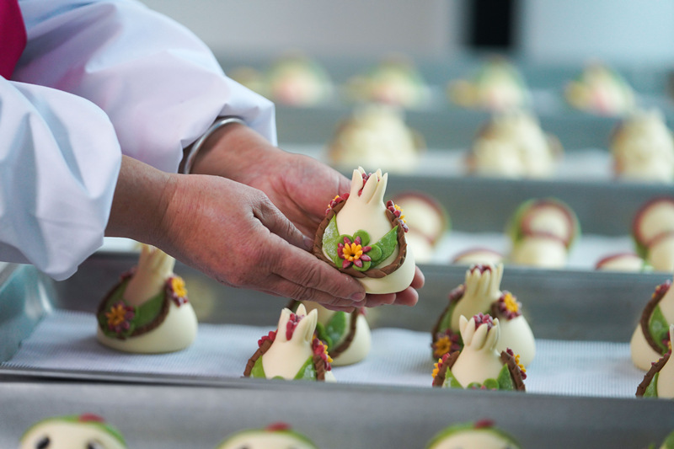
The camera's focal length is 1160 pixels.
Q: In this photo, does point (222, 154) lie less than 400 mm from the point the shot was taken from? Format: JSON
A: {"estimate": false}
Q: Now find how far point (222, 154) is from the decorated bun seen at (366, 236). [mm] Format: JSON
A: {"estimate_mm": 182}
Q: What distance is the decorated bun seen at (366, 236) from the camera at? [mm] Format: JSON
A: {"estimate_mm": 808}
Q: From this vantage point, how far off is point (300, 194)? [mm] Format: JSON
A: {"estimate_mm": 903}
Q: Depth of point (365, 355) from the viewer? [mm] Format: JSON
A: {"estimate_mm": 927}
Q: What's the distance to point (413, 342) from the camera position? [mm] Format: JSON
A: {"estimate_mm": 961}
